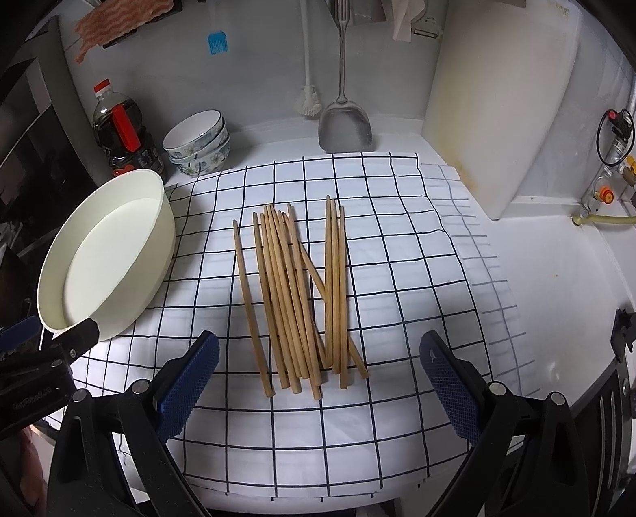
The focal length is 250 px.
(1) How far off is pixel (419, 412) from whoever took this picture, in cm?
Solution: Around 18.8 cm.
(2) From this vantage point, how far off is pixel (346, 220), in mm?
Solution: 327 mm, roughly.
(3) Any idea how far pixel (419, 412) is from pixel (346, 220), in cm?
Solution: roughly 24.5 cm
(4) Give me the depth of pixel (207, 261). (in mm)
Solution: Roughly 299 mm from the viewpoint.
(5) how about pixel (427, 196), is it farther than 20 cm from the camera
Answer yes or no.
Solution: yes
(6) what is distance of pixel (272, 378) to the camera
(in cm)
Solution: The camera is 21.8 cm from pixel (272, 378).
